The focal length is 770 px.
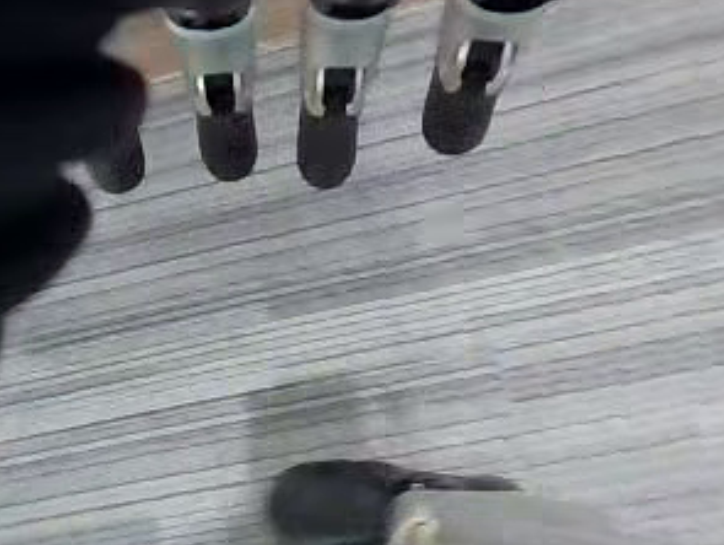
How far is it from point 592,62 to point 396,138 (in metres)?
0.159

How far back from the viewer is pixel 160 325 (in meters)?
0.587

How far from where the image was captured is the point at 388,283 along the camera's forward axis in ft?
1.992

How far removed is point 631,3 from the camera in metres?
0.656

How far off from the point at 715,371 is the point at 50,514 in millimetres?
483

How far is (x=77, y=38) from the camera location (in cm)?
6.1

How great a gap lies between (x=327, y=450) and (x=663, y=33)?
16.00 inches

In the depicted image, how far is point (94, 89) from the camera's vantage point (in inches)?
2.56

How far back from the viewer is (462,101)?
0.190 metres

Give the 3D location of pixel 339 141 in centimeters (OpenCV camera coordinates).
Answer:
(-0.6, -3.5, 20.7)

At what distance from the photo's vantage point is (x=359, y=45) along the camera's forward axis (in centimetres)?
17.2

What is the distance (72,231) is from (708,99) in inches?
25.37

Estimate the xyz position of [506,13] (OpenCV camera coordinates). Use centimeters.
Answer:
(2.8, -5.2, 16.3)

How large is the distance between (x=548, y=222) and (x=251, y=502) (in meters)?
0.299

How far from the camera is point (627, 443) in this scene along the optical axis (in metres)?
0.593

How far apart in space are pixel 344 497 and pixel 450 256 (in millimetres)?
200

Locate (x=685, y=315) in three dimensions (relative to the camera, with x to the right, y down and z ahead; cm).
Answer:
(22.0, 2.9, 61.0)

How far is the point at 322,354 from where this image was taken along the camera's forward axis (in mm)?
593
